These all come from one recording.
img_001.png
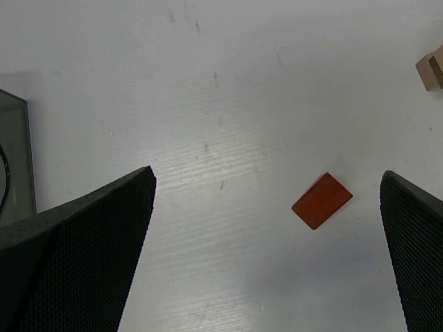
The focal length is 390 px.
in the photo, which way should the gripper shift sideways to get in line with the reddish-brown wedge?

Right

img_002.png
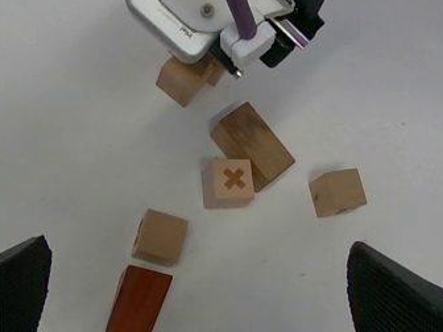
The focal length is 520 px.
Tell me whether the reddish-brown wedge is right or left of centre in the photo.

Left

